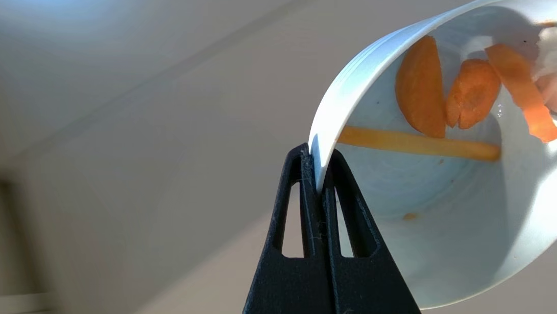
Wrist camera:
Tell me: the surface at (x=548, y=286) or the dish @ (x=469, y=214), which is nearer the camera?
(A) the surface at (x=548, y=286)
(B) the dish @ (x=469, y=214)
(B) the dish @ (x=469, y=214)
Using depth, how far is the dish @ (x=469, y=214) from the surface at (x=59, y=261)?
(A) 81 cm
(B) 38 cm
(B) 38 cm
the camera and the surface at (x=462, y=267) more than 8 cm apart?
(A) Yes
(B) No
(A) Yes
In this photo, does the surface at (x=270, y=156) lie less than 20 cm from the point the shot was taken from?
(A) Yes
(B) No
(B) No
Give the depth of the surface at (x=59, y=261) relative to the camera.
(A) 35 cm
(B) 12 cm
(C) 7 cm
(D) 21 cm
(A) 35 cm
